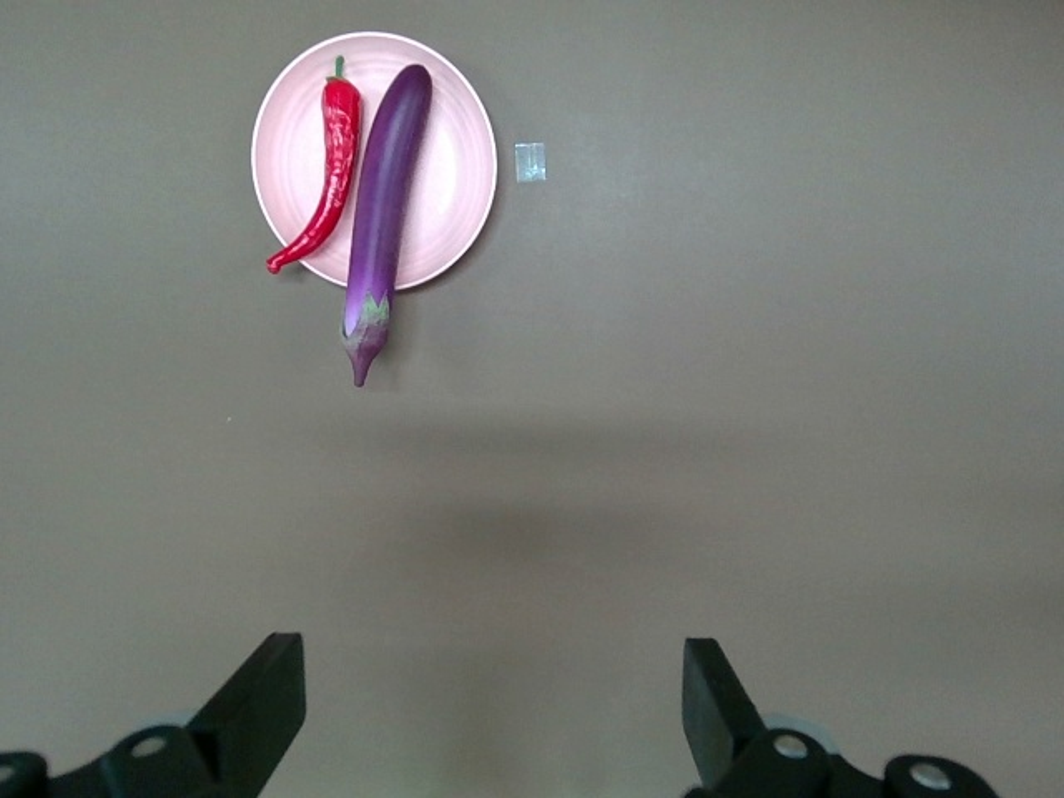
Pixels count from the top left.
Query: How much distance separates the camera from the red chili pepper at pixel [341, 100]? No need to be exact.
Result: That's 501 millimetres.
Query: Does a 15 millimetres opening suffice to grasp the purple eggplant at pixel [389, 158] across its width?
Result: no
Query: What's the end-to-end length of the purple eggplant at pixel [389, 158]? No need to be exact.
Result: Estimated 236 millimetres.
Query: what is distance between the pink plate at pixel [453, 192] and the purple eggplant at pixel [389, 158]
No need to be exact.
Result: I'd say 58 millimetres.
